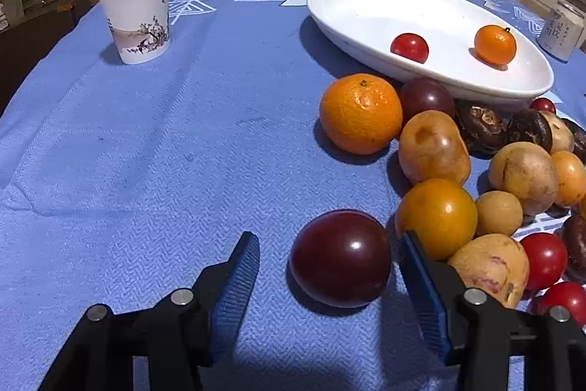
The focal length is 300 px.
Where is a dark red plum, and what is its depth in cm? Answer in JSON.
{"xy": [341, 258], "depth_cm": 9.7}
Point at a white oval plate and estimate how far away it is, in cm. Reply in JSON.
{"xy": [368, 11], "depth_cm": 31.6}
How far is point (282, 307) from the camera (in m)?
0.11
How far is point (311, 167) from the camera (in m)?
0.17
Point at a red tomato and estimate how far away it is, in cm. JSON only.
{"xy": [409, 47], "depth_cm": 21.4}
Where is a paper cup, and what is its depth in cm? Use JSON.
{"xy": [135, 11], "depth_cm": 18.9}
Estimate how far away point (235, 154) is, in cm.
16.6
